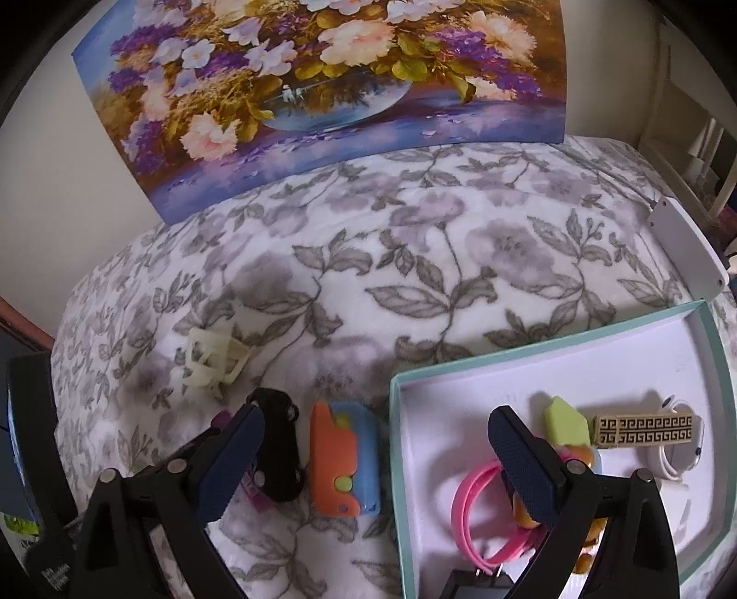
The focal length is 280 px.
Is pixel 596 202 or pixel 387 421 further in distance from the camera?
pixel 596 202

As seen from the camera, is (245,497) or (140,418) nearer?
(245,497)

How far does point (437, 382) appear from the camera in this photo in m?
0.168

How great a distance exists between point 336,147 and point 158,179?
0.859ft

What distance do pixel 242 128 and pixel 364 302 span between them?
262 mm

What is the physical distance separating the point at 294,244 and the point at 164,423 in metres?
0.213

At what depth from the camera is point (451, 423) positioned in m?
0.160

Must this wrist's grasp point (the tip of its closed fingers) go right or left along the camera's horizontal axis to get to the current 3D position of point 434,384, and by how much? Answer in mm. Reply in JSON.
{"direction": "right", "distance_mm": 37}

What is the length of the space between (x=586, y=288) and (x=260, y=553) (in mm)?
317

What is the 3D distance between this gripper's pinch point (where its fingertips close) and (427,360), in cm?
6.2

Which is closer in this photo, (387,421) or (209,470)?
(209,470)

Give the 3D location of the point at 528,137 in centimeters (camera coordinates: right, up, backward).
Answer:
(19.1, 23.2, -25.4)

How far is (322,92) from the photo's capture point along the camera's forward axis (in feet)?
0.731

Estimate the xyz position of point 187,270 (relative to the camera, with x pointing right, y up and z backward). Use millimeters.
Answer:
(-221, 65, -279)

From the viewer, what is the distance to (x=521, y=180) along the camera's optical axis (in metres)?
0.233

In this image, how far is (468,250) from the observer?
0.687ft

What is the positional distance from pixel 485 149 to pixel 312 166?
8.14 inches

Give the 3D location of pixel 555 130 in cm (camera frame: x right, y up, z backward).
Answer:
(22.9, 24.5, -23.7)

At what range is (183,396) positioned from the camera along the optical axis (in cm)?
20.8

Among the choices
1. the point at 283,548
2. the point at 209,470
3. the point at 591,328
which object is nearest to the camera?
the point at 209,470

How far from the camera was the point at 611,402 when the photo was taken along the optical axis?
0.447ft

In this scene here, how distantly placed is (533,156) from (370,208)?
206mm

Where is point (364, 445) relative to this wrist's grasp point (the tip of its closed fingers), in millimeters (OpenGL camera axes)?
(-6, -31, -21)

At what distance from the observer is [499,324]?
181 mm

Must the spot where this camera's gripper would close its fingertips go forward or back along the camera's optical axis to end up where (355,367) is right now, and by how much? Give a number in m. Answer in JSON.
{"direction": "forward", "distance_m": 0.058}

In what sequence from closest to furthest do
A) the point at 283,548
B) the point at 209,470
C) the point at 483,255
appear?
the point at 209,470, the point at 283,548, the point at 483,255

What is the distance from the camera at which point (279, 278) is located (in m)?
0.226
